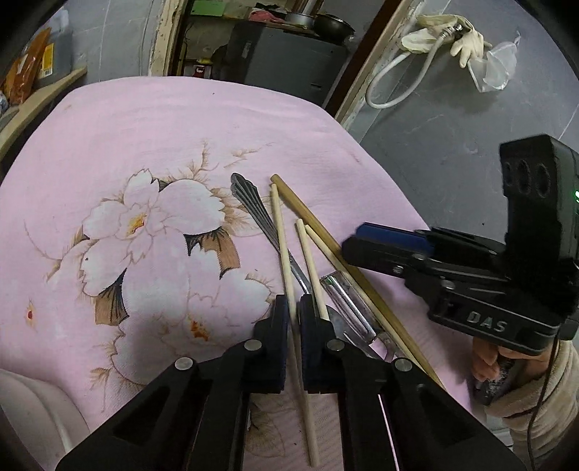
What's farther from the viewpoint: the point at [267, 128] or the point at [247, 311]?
point at [267, 128]

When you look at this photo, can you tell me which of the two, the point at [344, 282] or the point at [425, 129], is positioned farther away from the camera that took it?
point at [425, 129]

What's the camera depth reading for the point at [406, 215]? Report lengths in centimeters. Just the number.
21.8

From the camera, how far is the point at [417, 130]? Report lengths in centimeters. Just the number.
62.1

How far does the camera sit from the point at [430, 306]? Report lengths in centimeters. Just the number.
8.8

